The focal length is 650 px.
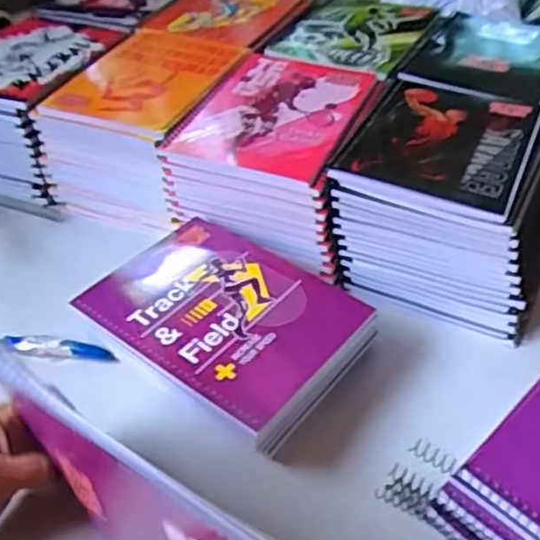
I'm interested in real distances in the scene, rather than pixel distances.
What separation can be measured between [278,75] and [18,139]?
27.4 cm

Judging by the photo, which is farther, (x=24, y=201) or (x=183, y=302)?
(x=24, y=201)

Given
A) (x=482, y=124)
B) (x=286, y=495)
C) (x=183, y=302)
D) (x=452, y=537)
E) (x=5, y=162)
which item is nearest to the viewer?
(x=452, y=537)

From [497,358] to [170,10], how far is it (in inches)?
22.49

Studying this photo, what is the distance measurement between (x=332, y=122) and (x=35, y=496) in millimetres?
393

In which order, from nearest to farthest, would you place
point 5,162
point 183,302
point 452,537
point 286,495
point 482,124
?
point 452,537
point 286,495
point 183,302
point 482,124
point 5,162

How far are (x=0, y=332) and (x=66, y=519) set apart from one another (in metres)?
0.19

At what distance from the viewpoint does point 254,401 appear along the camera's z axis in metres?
0.44

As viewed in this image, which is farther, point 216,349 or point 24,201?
point 24,201

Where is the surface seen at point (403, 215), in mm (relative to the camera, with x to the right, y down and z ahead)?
(109, -44, 531)

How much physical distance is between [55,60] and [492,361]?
545 millimetres

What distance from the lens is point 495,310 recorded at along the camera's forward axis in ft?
1.78

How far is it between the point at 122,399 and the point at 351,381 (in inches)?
7.31

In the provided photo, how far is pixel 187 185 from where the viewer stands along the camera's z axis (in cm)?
59.7

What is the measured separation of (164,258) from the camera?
1.861 feet

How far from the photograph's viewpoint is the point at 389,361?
0.54 metres

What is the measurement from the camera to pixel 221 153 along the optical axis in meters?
0.57

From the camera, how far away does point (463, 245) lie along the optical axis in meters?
0.52

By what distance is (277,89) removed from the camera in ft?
2.13

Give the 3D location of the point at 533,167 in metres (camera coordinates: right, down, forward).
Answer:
(0.222, -0.086, 0.544)

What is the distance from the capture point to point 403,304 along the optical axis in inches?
22.87

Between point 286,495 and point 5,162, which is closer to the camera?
point 286,495

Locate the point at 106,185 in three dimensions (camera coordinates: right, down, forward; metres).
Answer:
(-0.164, -0.085, 0.653)
